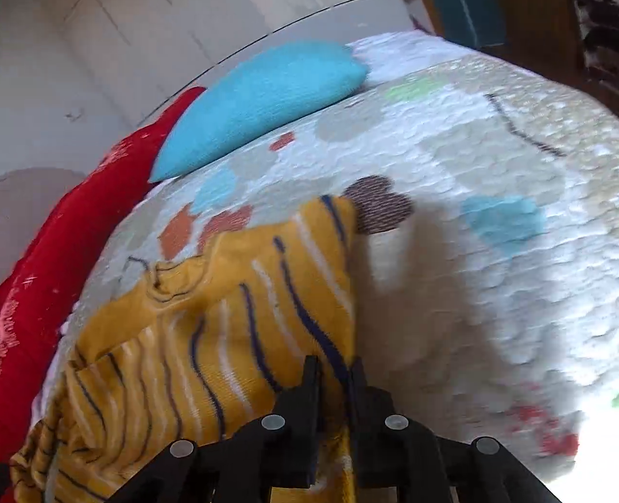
### The point at x=131, y=278 farther than the point at x=391, y=462 by in cm? Write numbers in words.
Thirty-five centimetres

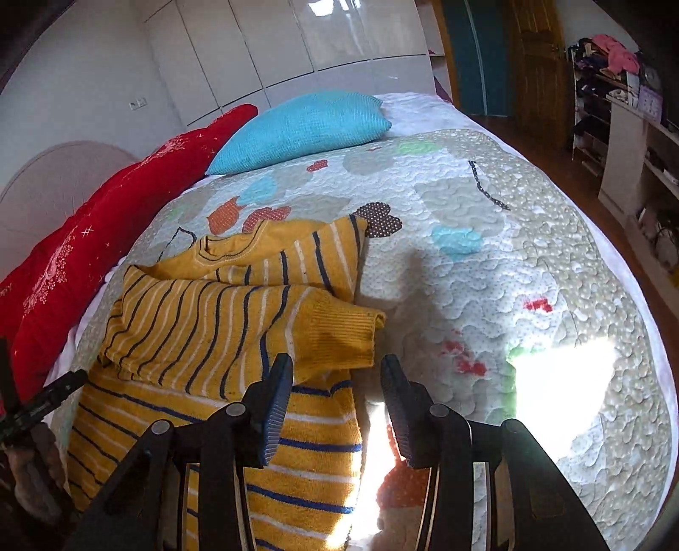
### The point at x=421, y=79 farther than the point at x=267, y=162 by in cm? Write numbers in words.
Eighty-four centimetres

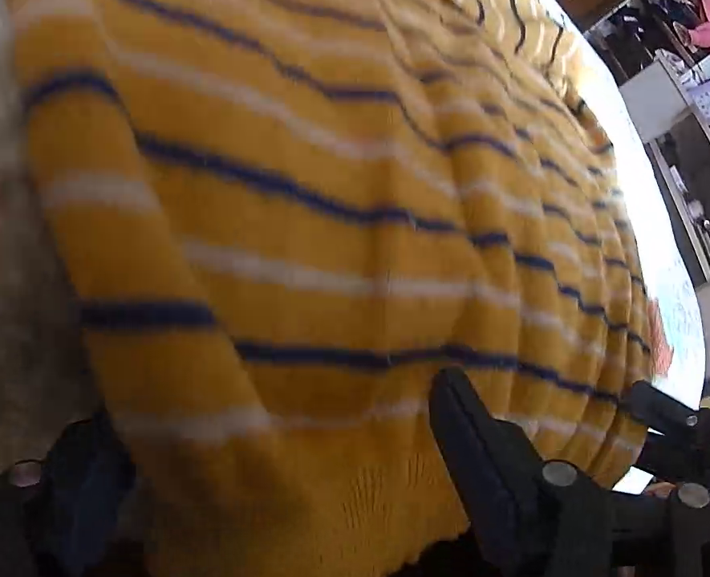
### The point at x=245, y=20 farther than the point at x=20, y=269 by in cm? Write numbers in words.
Five centimetres

